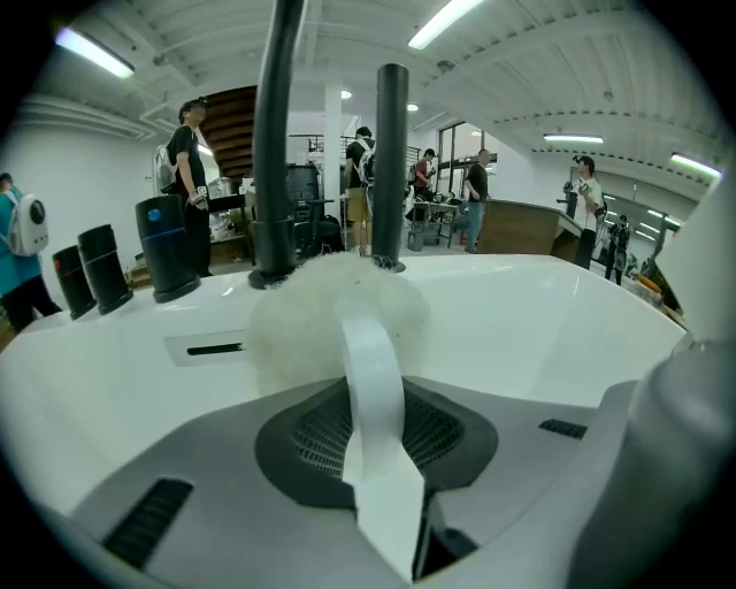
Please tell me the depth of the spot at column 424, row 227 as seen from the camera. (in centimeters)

The spot at column 424, row 227 sits about 272.3 cm away.

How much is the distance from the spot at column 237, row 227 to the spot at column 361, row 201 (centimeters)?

It's about 190.6 cm.

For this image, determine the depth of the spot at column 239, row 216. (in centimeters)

208.2 cm, roughly.

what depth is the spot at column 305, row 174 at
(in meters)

2.252 m from the camera.

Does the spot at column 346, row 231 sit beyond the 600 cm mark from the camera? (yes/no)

No.

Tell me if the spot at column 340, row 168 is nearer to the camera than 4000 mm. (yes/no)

Yes.

